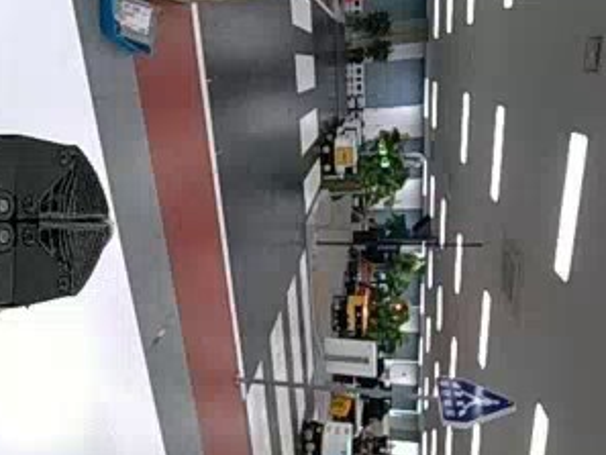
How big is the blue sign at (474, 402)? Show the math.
Actual size ≈ 47.0 cm
Edges: (441, 402), (513, 402)
Apparent size = 513 - 441 = 72 px
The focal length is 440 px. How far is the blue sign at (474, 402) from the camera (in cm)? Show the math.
Depth = focal length * actual size / apparent size = 440 * 47.0 / 72 = 287.2 cm
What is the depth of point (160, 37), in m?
2.39
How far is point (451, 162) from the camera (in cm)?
951.5
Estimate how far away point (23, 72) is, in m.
0.45
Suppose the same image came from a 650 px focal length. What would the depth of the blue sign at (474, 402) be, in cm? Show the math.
Depth = focal length * actual size / apparent size = 650 * 47.0 / 72 = 424.3 cm
